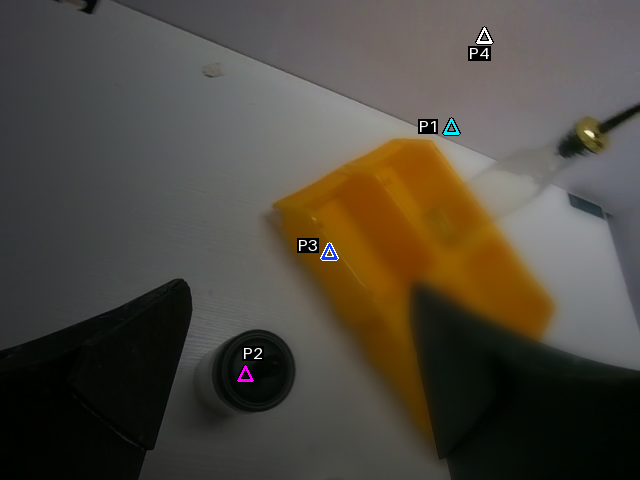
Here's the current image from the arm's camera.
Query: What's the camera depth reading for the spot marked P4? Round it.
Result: 51 cm.
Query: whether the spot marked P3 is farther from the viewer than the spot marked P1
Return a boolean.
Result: False
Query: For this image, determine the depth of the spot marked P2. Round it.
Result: 29 cm.
